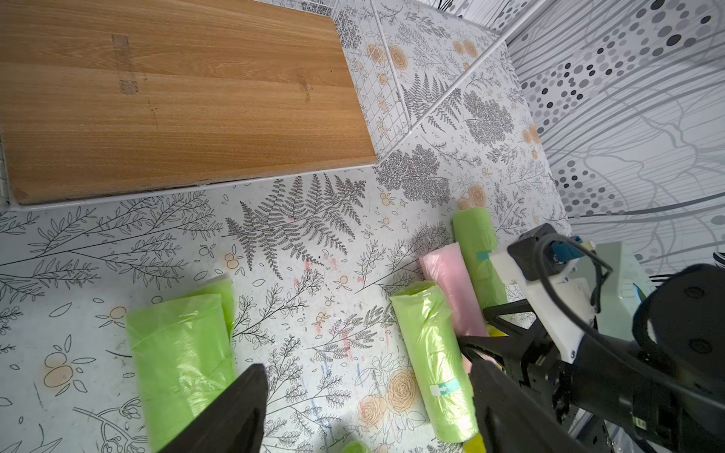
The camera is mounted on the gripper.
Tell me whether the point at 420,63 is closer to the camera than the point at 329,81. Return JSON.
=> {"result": false}
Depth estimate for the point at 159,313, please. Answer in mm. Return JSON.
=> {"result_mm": 160}
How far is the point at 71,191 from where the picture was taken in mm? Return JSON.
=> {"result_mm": 178}
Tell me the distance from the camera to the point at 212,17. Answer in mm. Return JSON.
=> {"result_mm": 254}
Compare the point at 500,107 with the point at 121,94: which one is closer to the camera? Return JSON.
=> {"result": "point at 121,94"}
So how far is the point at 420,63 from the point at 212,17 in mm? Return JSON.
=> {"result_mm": 297}
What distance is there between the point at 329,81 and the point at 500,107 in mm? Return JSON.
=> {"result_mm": 381}
